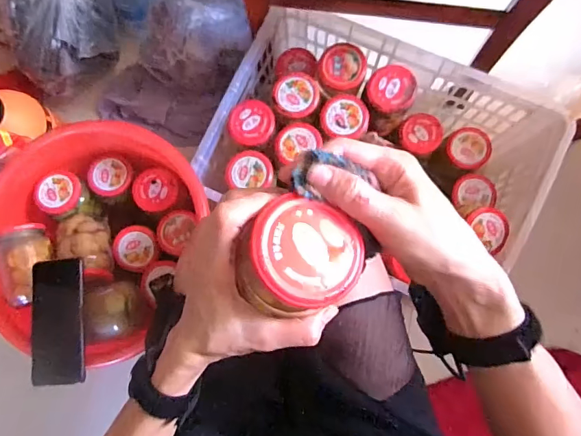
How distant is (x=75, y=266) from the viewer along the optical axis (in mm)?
556

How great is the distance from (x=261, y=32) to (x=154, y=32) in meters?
0.234

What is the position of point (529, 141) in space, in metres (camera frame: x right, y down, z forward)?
(0.381, -0.123, 0.734)

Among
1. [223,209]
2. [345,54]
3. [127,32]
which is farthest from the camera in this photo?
[127,32]

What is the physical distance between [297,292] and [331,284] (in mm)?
22

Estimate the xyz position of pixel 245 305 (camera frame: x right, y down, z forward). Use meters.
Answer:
(-0.032, 0.060, 0.287)

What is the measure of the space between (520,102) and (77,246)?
68.6 cm

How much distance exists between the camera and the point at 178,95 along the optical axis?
0.882 metres

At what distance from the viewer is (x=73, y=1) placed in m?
0.702

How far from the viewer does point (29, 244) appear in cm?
60.1

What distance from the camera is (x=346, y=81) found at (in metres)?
0.667

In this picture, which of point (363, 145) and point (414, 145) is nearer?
point (363, 145)

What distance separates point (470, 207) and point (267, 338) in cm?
47.2

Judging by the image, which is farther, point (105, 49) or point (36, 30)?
point (105, 49)

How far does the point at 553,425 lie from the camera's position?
0.323m

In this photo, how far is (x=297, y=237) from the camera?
0.848 feet

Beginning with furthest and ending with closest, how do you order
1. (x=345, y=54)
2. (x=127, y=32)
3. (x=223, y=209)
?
(x=127, y=32) > (x=345, y=54) > (x=223, y=209)

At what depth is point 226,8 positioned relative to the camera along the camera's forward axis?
2.360ft

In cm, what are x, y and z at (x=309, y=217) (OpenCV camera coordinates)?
(1.1, 0.0, 26.4)

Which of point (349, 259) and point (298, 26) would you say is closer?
point (349, 259)

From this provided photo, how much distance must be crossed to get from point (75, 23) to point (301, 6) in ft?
1.294

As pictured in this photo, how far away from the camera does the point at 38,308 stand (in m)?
0.553

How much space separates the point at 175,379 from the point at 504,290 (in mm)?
230
